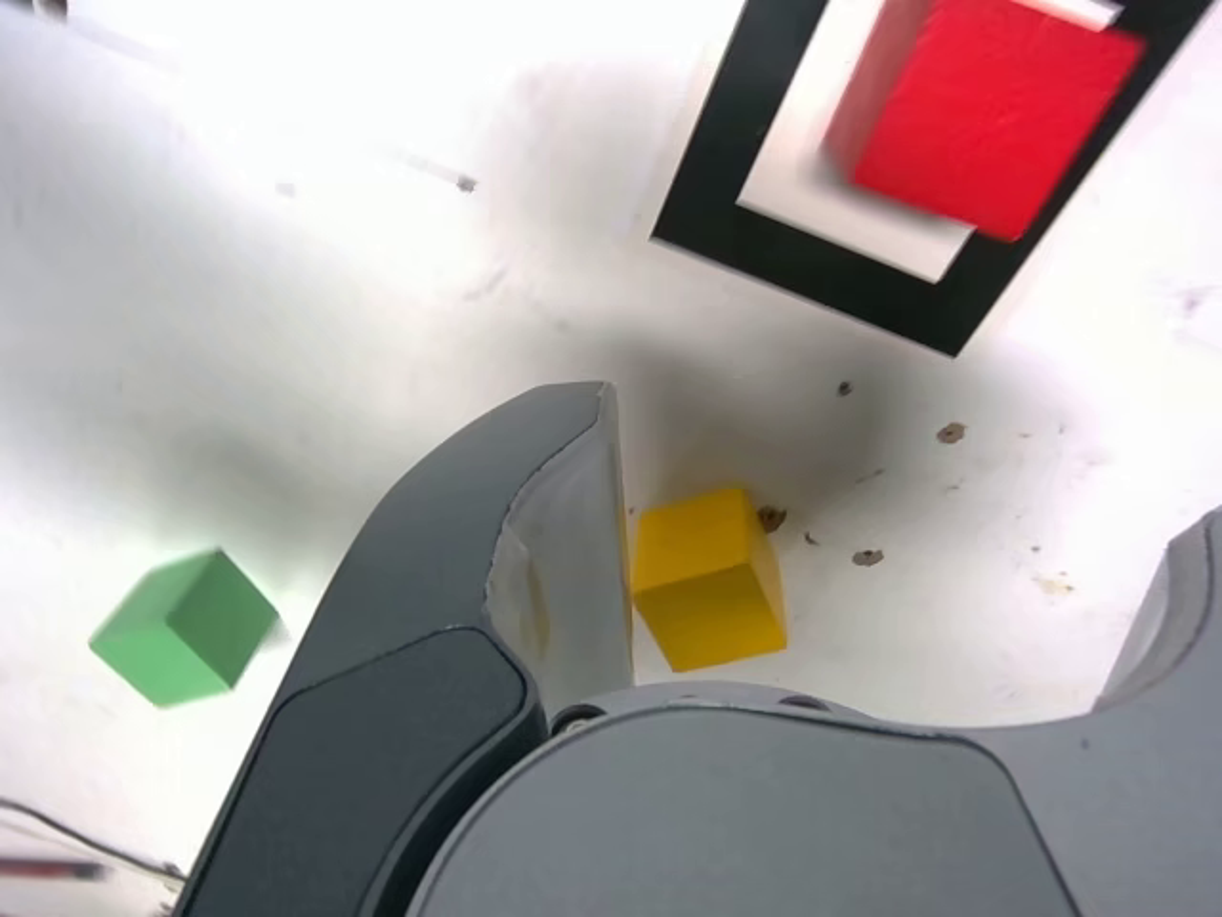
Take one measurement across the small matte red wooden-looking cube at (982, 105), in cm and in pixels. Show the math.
Actual size ≈ 5.1 cm
Edge pixels: (861, 58), (1080, 143)
Size in pixels = √((1080 - 861)² + (143 - 58)²) = 235 px
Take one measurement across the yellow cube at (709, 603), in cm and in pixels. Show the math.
Actual size ≈ 5.4 cm
Edge pixels: (687, 501), (723, 661)
Size in pixels = √((723 - 687)² + (661 - 501)²) = 164 px
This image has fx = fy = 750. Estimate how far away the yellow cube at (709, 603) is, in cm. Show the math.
Distance = focal length × actual size / size in pixels = 750 × 5.4 / 164 = 24.7 cm
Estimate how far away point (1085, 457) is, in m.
0.235
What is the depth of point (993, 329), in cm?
21.4
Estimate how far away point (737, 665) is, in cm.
30.5
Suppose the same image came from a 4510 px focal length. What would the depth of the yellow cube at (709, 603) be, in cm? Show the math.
Distance = focal length × actual size / size in pixels = 4510 × 5.4 / 164 = 148.5 cm
